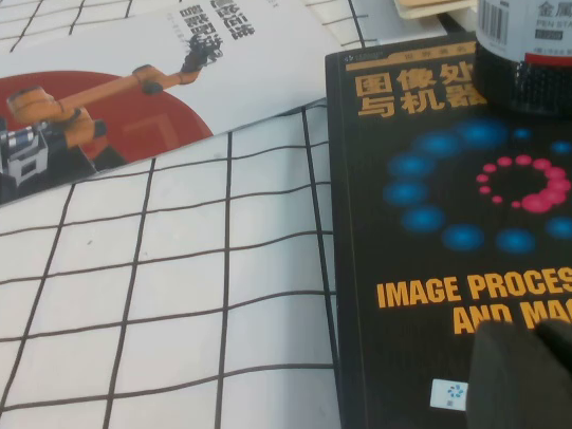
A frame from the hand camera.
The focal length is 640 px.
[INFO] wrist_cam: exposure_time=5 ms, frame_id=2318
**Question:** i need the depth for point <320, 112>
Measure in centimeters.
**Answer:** roughly 40.9 cm

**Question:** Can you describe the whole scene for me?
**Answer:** A white cloth with a black grid pattern covers the surface. On the right is a black book with orange lettering and rings of blue and pink dots, with a labelled black round container at its upper edge. A printed sheet with an orange robot arm on a red circle lies at the upper left, and a dark gripper part shows at the lower right.

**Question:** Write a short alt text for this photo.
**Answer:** A black image processing book and a leaflet showing an orange robot arm lie on a white cloth with black grid lines.

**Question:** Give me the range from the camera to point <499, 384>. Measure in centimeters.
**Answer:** roughly 9.2 cm

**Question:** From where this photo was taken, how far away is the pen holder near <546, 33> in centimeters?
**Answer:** roughly 28.7 cm

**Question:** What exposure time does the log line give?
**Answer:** The log line gives an exposure time of 5 ms.

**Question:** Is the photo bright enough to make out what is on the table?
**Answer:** Yes, the scene is well lit and the main items are easy to make out, though the image is a little soft.

